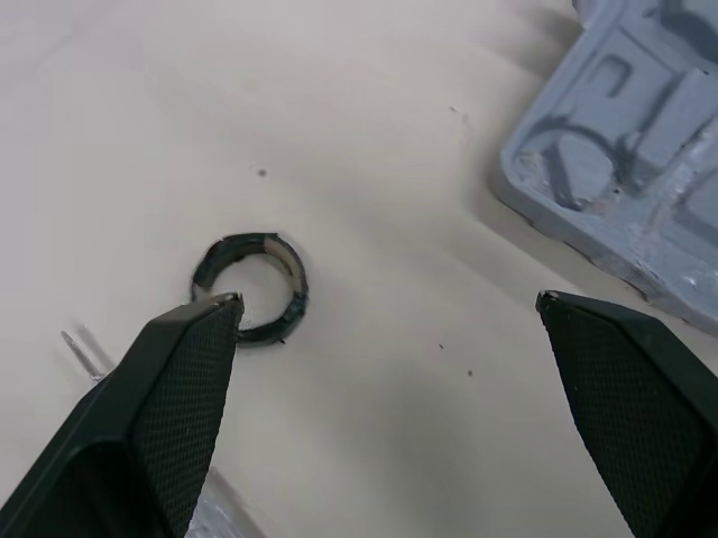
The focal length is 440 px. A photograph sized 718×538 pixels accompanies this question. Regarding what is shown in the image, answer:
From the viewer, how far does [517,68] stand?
0.20 meters

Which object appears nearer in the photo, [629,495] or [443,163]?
[629,495]

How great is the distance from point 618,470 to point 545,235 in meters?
0.12

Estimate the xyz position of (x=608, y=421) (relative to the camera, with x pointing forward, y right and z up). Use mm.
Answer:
(75, 44, -26)

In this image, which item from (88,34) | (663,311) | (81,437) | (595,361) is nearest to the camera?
(81,437)

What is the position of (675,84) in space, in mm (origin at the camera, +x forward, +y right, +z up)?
(183, 136, 79)

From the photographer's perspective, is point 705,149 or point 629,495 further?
point 705,149

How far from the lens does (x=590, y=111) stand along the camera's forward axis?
0.585ft

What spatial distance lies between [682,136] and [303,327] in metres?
0.17

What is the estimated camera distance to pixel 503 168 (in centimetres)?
16.0

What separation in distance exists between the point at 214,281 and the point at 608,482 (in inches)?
5.40

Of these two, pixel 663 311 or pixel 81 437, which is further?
pixel 663 311

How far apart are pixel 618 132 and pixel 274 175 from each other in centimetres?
14.2

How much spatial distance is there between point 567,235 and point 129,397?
0.501ft

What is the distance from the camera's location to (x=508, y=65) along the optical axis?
0.20 m

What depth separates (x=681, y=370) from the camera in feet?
0.20

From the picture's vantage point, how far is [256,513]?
0.472ft

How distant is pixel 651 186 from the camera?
172mm

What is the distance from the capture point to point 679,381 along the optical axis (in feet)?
0.20

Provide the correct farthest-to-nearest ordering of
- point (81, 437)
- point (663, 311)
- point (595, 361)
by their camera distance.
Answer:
point (663, 311), point (595, 361), point (81, 437)

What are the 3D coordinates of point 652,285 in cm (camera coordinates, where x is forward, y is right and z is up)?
(15.4, 10.6, -0.5)

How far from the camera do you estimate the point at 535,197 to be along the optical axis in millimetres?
156

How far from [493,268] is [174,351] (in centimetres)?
12.9
